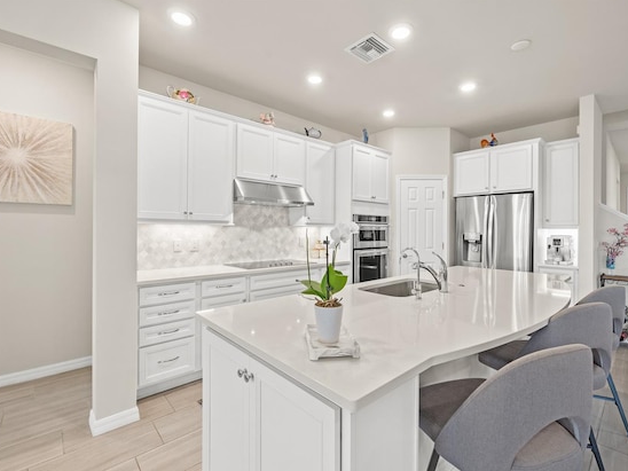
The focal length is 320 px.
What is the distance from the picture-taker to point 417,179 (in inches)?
183

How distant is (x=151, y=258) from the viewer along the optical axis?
123 inches

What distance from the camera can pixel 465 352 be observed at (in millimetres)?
1077

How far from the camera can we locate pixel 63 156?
3.04 metres

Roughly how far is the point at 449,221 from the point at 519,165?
1.15 m

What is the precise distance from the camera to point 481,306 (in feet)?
5.48

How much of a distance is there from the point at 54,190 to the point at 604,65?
16.8 feet

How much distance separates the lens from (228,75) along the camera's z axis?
3.22m

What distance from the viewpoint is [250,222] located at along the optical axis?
379 centimetres

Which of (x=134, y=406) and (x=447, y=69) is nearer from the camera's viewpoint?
(x=134, y=406)

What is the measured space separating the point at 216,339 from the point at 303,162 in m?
2.82

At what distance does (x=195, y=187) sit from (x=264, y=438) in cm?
245

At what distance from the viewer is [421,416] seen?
1.14 meters

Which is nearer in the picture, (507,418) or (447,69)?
(507,418)

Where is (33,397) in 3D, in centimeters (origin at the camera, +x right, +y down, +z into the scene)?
(-218, 127, 261)

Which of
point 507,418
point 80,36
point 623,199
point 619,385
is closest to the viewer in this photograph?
point 507,418

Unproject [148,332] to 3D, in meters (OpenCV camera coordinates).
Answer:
(-1.28, 0.76, 2.54)

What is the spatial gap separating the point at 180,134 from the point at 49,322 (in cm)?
207

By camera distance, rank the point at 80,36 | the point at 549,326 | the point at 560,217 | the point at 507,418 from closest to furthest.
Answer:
the point at 507,418
the point at 549,326
the point at 80,36
the point at 560,217

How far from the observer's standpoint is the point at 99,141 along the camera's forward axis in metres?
2.12

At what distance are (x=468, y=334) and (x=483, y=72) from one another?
9.32ft

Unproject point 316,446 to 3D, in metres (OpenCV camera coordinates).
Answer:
(0.01, 0.58, 0.87)

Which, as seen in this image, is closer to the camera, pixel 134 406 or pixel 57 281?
pixel 134 406
